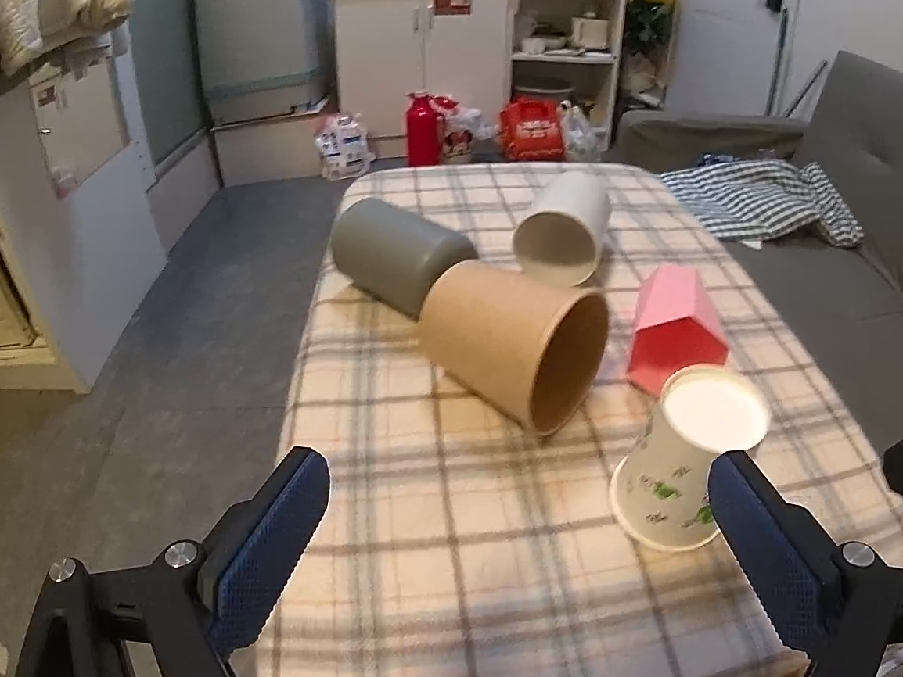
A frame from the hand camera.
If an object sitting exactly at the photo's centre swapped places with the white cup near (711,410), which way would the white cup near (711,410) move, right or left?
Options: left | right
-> left
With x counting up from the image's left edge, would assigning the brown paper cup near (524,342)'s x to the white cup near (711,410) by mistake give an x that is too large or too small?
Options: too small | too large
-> too small
